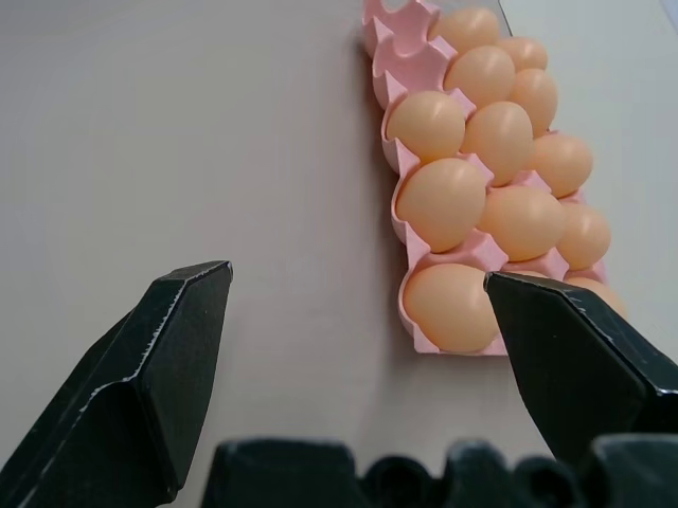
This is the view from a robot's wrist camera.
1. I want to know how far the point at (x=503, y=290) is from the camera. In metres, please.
0.094
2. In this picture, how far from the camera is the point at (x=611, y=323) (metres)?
0.066
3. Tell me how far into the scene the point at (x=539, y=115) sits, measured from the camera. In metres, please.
0.253
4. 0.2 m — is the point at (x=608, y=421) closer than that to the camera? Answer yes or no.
Yes
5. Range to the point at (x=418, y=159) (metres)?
0.209
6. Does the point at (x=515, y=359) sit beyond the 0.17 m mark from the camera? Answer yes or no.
No
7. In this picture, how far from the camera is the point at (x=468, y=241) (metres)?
0.204
